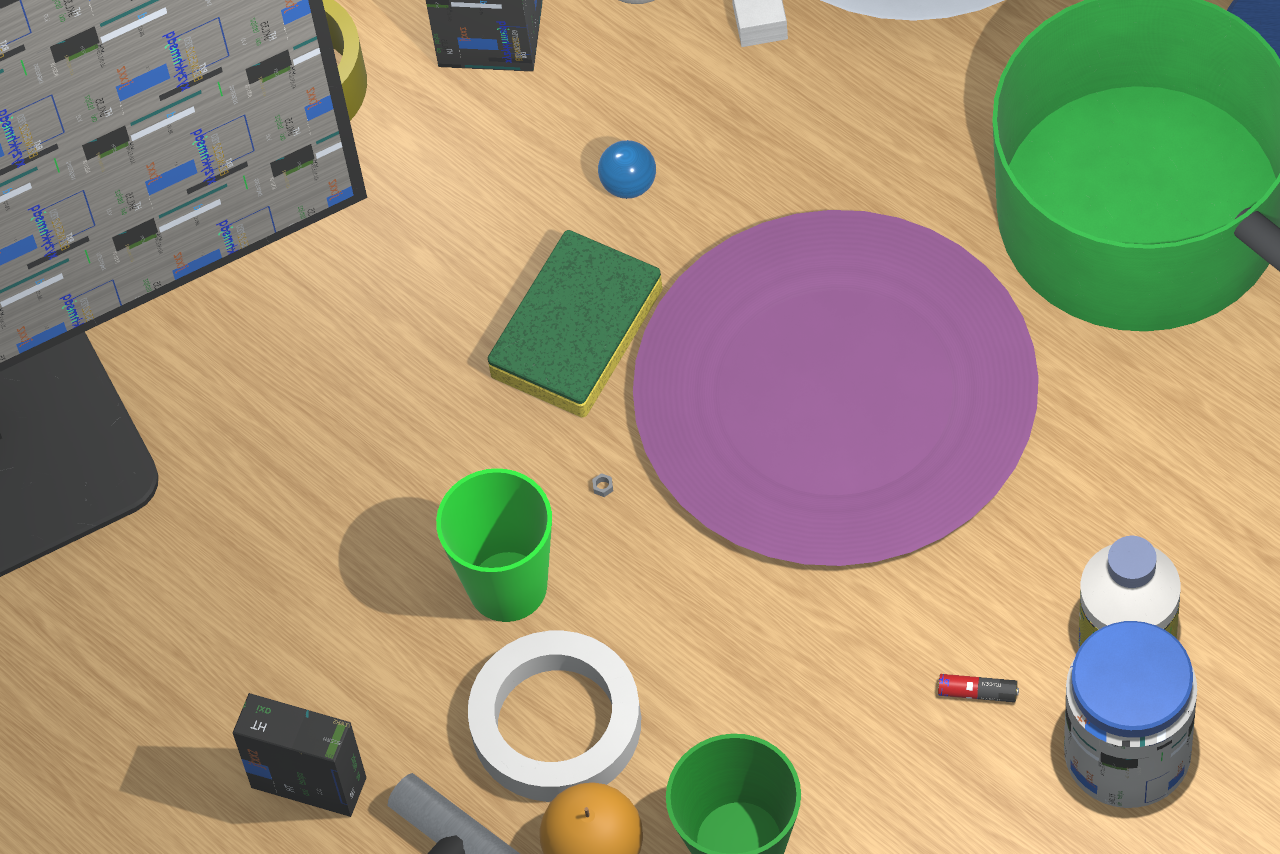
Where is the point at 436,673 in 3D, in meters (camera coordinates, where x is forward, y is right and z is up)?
(3.043, -0.132, -0.160)

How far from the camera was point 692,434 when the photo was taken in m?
3.102

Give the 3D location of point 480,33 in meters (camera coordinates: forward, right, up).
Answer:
(3.219, -0.110, 0.271)

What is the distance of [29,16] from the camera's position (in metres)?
2.753

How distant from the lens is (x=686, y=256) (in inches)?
125.13

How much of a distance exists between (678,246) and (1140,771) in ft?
1.703

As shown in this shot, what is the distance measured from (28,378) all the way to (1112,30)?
0.768 metres

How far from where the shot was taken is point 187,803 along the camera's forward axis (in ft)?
9.878

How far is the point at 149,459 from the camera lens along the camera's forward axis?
3.120 meters

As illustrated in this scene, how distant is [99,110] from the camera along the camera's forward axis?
112.79 inches

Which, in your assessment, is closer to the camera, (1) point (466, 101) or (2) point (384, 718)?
(2) point (384, 718)

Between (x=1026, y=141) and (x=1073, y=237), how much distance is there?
17.5 cm

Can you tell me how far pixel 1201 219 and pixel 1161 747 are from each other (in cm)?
43.9

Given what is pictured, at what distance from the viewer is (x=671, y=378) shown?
312.1cm

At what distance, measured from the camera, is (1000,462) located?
307.3 centimetres

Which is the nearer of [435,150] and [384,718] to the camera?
[384,718]
